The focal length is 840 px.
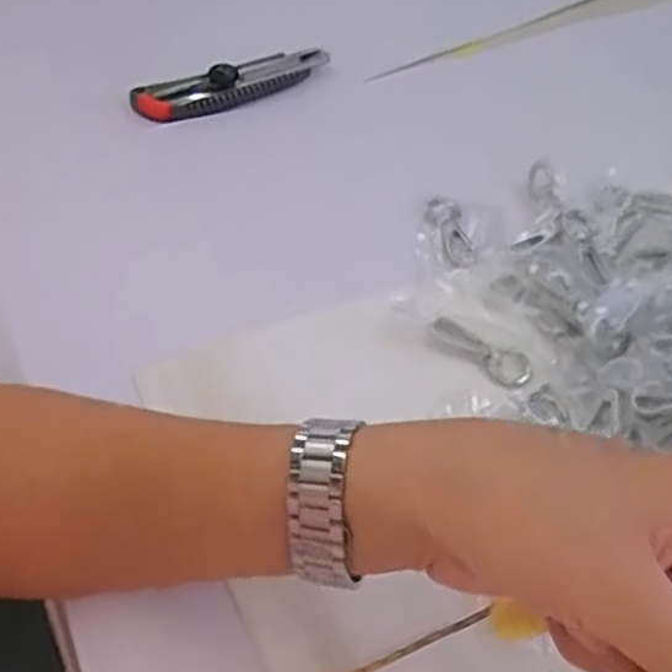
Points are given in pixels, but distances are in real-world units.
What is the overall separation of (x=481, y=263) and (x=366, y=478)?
0.253m

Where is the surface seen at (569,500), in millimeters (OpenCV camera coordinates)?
(75, 53, 282)

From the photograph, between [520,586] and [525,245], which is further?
[525,245]

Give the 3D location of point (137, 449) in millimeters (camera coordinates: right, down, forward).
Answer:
(-76, 43, 317)

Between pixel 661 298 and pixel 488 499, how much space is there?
0.244 meters

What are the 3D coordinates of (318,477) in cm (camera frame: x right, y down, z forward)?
(-0.7, 4.9, 29.6)

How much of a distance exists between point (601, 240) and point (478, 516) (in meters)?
0.289

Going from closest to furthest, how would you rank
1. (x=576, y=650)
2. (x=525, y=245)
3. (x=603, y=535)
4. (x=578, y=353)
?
(x=603, y=535) < (x=576, y=650) < (x=578, y=353) < (x=525, y=245)

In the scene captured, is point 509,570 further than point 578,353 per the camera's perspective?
No

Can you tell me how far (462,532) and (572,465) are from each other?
0.042 metres

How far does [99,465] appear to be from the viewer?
0.317 metres

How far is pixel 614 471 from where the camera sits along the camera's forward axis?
28.4 centimetres

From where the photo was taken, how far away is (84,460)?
31.7 centimetres

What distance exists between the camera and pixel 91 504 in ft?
1.047

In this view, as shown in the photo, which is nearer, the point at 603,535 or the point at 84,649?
the point at 603,535

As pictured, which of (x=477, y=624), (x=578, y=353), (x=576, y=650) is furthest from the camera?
(x=578, y=353)

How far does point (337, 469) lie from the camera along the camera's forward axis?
0.296 meters

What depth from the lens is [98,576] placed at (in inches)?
13.13

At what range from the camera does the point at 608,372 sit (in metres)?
0.450

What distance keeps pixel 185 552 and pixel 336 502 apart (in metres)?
0.072

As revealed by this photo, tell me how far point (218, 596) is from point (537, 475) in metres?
0.163

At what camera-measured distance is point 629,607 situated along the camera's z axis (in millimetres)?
267

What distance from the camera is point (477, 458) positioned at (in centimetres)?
29.3
